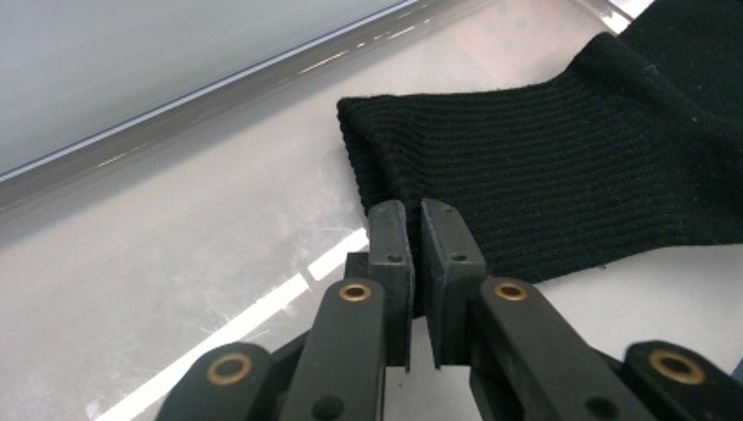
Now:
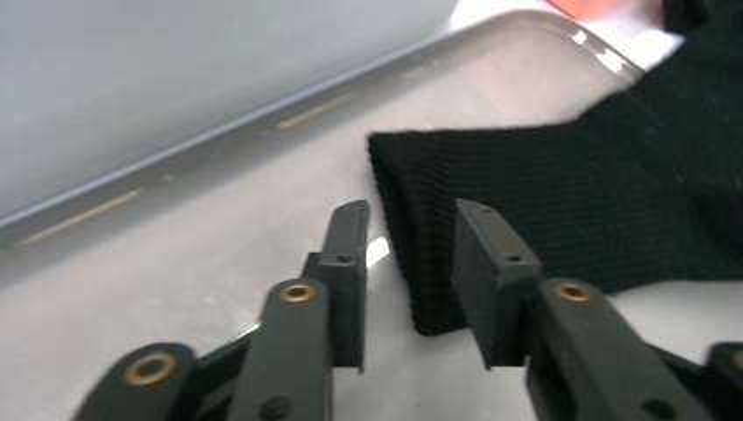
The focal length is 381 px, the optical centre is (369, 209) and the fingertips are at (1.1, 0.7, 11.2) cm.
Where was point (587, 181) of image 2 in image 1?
[577, 143]
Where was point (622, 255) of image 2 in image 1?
[614, 221]
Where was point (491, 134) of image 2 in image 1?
[470, 98]
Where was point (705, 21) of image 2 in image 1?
out of view
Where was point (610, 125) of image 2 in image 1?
[602, 75]
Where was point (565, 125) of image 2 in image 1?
[551, 83]
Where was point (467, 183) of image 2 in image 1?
[444, 153]
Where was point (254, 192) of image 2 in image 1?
[228, 163]
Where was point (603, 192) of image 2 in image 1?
[595, 152]
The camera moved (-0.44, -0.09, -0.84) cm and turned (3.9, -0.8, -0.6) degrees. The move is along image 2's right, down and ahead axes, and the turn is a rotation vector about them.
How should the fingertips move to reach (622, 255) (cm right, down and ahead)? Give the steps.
Same point in image 1: (614, 221)
Lens distortion: small
Corrected for the turn = (614, 221) rotated by (-3.9, 0.8, 0.6) degrees = (622, 250)
Parallax in y = 250 - 255 = -5 px, too small to triangulate
Depth ≈ 12.2 cm
Right of the camera = (x - centre x) · depth / focal length = (622 - 369) · 12.2 / 381 = 8.1 cm
Down from the camera = (y - centre y) · depth / focal length = (255 - 209) · 12.2 / 381 = 1.5 cm
From the fingertips = (right, down, depth) - fingertips = (8.1, 1.5, 12.2) - (1.1, 0.7, 11.2) = (7.0, 0.8, 1.0) cm
Between the fingers? no
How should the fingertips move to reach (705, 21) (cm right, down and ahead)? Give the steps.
Same point in image 1: out of view, so can't triangulate
Depth ≈ 20.3 cm
Right of the camera = (x - centre x) · depth / focal length = (705 - 369) · 20.3 / 381 = 17.9 cm
Down from the camera = (y - centre y) · depth / focal length = (21 - 209) · 20.3 / 381 = -10.0 cm
From the fingertips = (right, down, depth) - fingertips = (17.9, -10.0, 20.3) - (1.1, 0.7, 11.2) = (16.8, -10.7, 9.1) cm
Between the fingers? no
